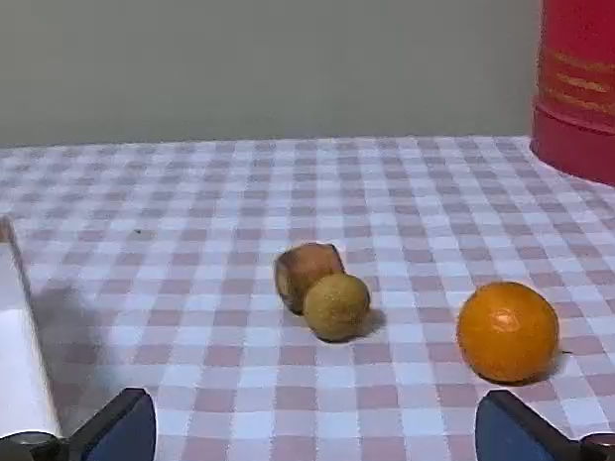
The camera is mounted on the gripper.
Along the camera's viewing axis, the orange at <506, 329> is 25 cm out.
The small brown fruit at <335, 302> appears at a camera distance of 29 cm.
